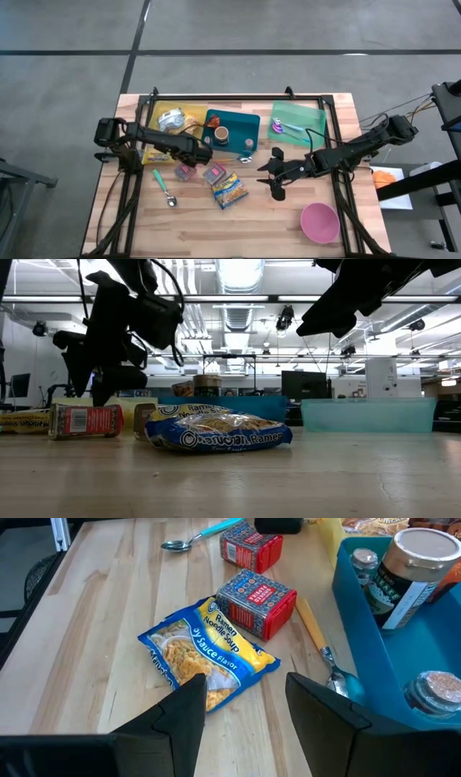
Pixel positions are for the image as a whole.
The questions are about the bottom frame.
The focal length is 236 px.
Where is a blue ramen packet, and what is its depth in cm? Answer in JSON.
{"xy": [205, 655], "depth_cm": 25.3}
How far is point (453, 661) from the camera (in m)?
0.274
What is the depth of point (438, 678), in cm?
19.9
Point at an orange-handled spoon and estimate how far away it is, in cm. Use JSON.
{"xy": [317, 633], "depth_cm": 29.8}
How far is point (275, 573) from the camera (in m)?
0.382
